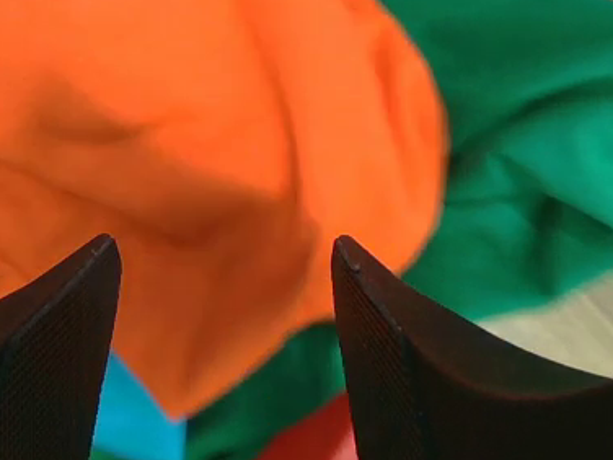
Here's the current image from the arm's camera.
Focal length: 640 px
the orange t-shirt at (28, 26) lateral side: Left
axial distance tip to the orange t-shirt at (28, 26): 0.044 m
